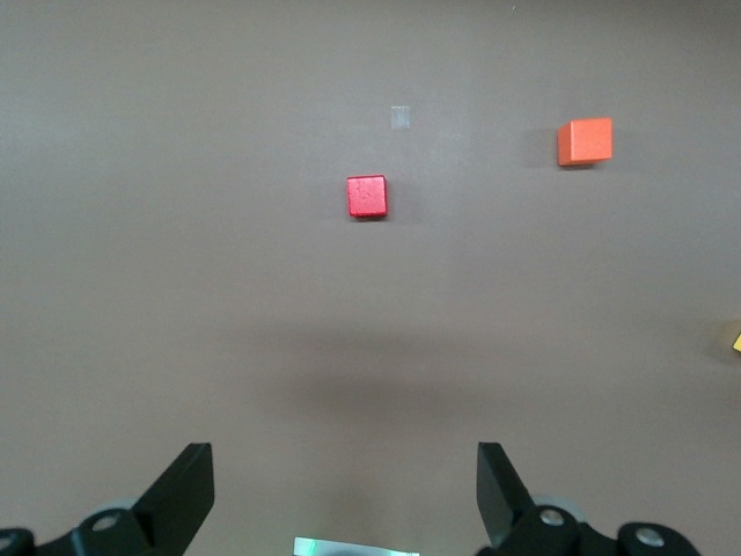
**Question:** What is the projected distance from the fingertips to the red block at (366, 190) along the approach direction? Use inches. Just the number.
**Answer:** 16.5

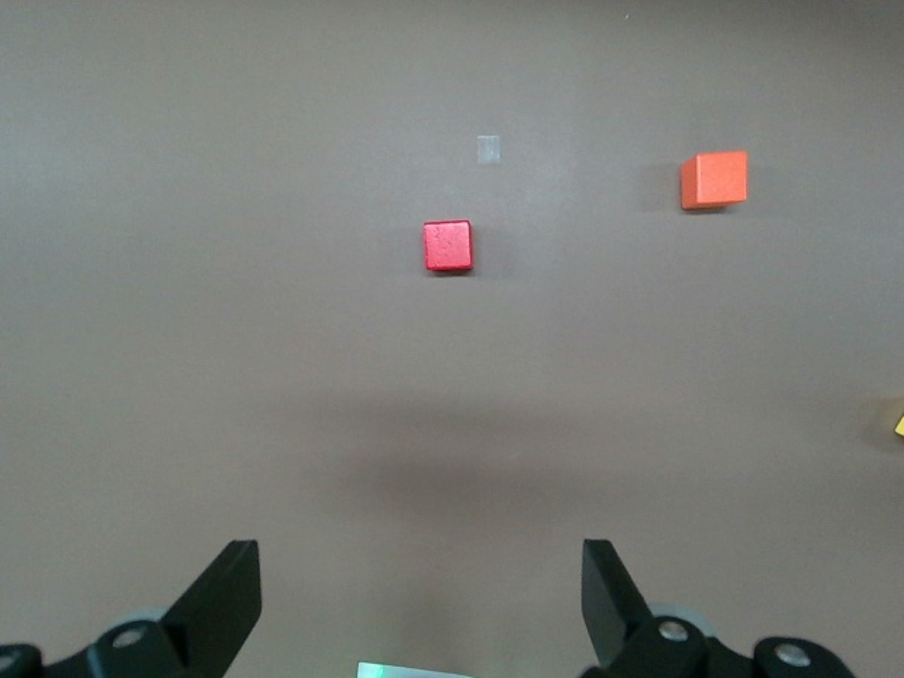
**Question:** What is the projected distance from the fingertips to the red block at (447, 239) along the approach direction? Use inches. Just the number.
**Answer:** 16.5

